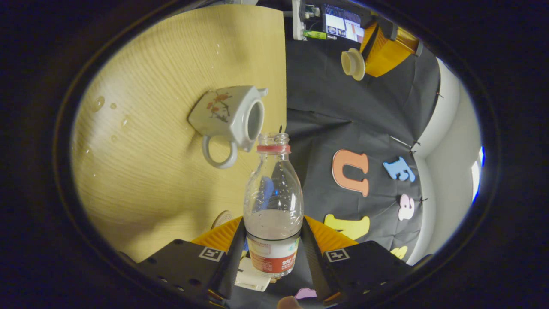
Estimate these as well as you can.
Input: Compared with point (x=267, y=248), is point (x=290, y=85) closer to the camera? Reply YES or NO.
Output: NO
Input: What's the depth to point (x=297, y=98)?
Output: around 87.6 centimetres
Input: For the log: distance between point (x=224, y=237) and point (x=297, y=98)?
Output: around 97.9 centimetres
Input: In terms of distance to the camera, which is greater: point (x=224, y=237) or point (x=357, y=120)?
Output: point (x=357, y=120)
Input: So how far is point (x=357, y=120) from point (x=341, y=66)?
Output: around 50.2 centimetres
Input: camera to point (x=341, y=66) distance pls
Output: around 68.5 centimetres
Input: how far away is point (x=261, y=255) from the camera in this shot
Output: around 9.7 centimetres
